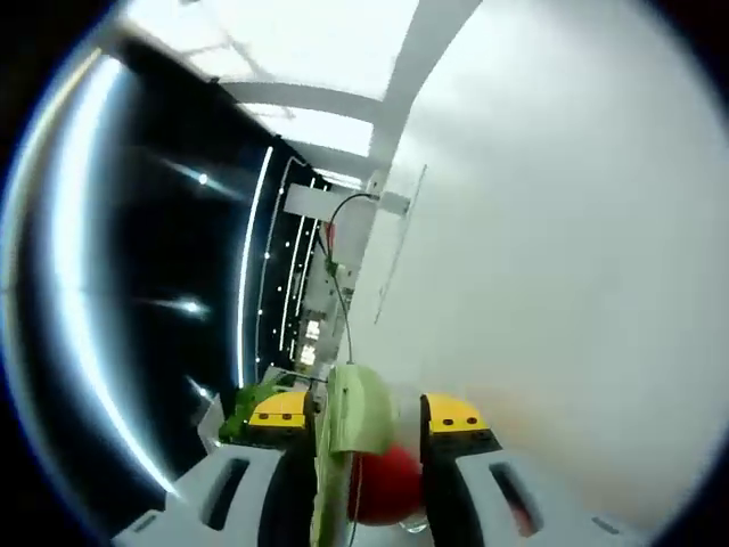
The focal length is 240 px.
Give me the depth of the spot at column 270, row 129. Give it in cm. It's about 338 centimeters away.
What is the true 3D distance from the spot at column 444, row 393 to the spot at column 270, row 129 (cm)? Just about 470 centimeters.
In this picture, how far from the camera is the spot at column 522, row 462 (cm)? I'd estimate 5 centimeters.
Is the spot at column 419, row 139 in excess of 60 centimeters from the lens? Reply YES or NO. NO
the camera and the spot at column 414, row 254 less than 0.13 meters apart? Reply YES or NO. NO
